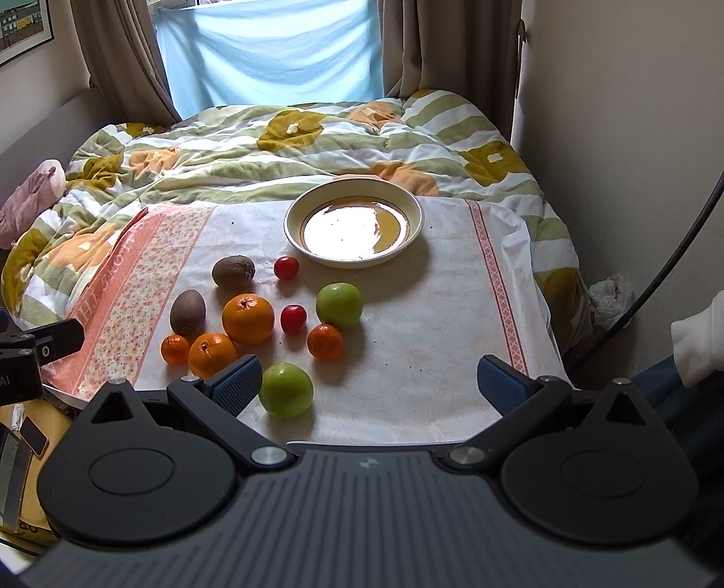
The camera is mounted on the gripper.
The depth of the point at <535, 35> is 98.0 cm.
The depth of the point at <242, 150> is 108.1 cm.
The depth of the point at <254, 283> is 44.4 cm.
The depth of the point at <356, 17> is 124.2 cm.
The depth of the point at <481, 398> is 32.2 cm.
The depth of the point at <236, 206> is 57.6 cm.
